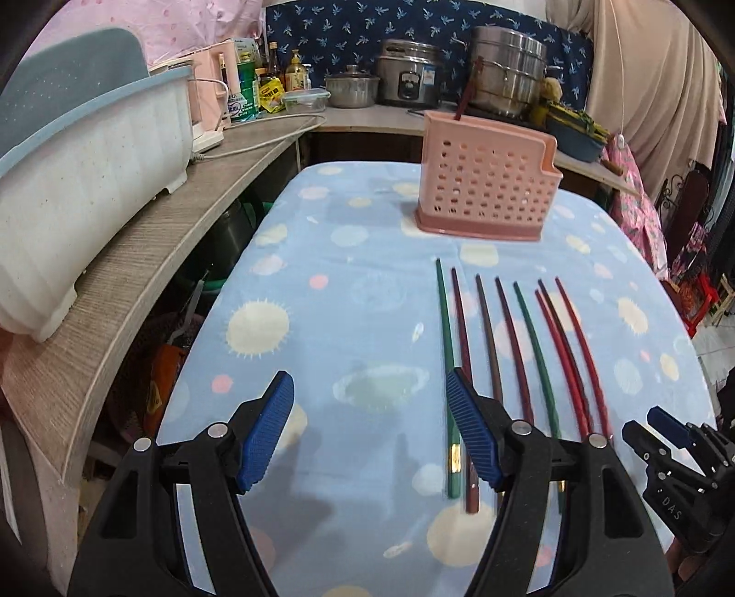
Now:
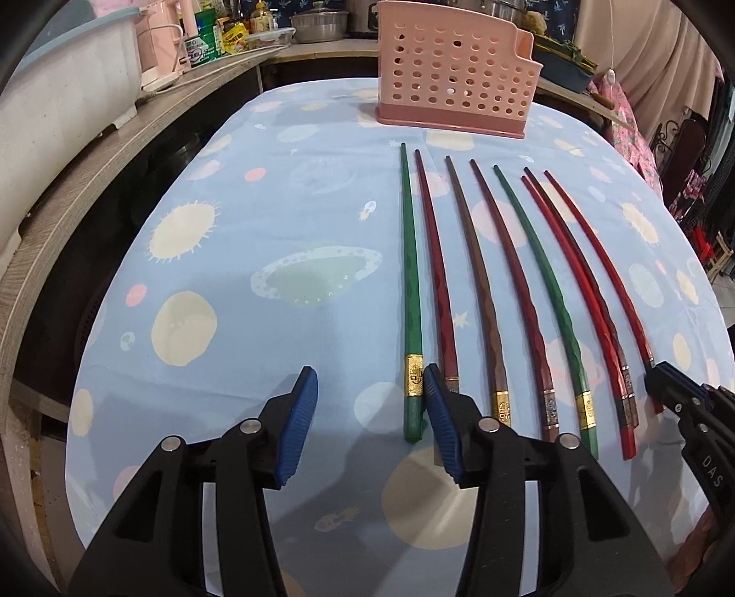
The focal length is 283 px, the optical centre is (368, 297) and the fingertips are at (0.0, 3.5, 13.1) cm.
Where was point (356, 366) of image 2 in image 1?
[413, 456]
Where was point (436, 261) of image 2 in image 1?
[467, 376]
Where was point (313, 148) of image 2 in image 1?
[367, 258]
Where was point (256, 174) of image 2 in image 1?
[319, 282]
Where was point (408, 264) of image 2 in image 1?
[448, 378]
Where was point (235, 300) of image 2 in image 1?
[321, 404]
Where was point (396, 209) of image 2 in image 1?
[438, 330]
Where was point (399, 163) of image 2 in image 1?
[439, 283]
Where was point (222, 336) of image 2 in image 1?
[312, 432]
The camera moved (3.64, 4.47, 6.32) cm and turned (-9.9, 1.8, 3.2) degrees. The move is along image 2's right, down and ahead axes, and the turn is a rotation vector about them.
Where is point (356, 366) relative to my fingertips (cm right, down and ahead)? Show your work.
Match in image 1: (413, 456)
Lens distortion: too large to triangulate
Estimated depth ≈ 13.0 cm
Right of the camera = (x − centre x) × depth / focal length = (356 − 368) × 13.0 / 283 = -0.6 cm
Down from the camera = (y − centre y) × depth / focal length = (366 − 297) × 13.0 / 283 = 3.2 cm
From the fingertips = (right, down, depth) − fingertips = (-0.6, 3.2, 13.0) − (0.0, 3.5, 13.1) = (-0.6, -0.3, -0.1) cm
If I closed now, would that point be between the fingertips? yes
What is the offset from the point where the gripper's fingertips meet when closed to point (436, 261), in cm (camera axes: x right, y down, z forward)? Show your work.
Match in image 1: (467, 376)
Lens distortion: too large to triangulate
Estimated depth ≈ 16.1 cm
Right of the camera = (x − centre x) × depth / focal length = (436 − 368) × 16.1 / 283 = 3.9 cm
Down from the camera = (y − centre y) × depth / focal length = (261 − 297) × 16.1 / 283 = -2.0 cm
From the fingertips = (right, down, depth) − fingertips = (3.9, -2.0, 16.1) − (0.0, 3.5, 13.1) = (3.9, -5.5, 3.0) cm
If I closed now, would that point be between the fingertips? no
